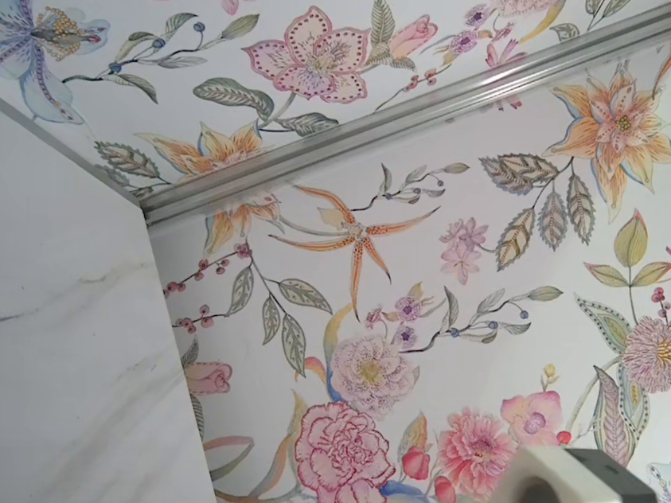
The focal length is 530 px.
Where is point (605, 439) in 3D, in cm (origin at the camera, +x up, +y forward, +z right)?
(-24.1, 65.4, 36.9)

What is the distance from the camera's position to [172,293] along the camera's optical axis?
0.863m

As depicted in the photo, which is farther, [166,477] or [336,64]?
[336,64]

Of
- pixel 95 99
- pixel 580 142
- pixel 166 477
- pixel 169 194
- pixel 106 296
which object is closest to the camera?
pixel 166 477

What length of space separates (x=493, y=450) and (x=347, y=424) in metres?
0.207

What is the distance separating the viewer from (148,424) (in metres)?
0.612

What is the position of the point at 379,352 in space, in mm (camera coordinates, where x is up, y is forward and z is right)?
(-137, 766, 66)

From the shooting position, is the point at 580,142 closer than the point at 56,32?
No

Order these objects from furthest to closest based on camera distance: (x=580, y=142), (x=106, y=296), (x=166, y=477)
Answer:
(x=580, y=142)
(x=106, y=296)
(x=166, y=477)

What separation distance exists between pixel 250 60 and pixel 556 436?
1.963ft

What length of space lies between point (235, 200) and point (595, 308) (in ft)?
1.850

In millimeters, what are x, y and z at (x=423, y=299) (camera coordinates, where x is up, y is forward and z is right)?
(-67, 775, 131)

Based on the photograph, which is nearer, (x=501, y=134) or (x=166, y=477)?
(x=166, y=477)

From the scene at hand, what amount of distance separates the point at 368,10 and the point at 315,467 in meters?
0.555

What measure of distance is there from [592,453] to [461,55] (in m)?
0.716

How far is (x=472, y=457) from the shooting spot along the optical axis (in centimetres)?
69.0

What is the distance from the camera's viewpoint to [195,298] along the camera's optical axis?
0.853 meters

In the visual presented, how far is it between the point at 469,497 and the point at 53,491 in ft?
1.543

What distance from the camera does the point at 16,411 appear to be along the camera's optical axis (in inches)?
18.03

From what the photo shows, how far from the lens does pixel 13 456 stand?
0.436 meters

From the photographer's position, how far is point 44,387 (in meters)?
0.496

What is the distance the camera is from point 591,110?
31.81 inches

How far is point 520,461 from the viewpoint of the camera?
153 millimetres
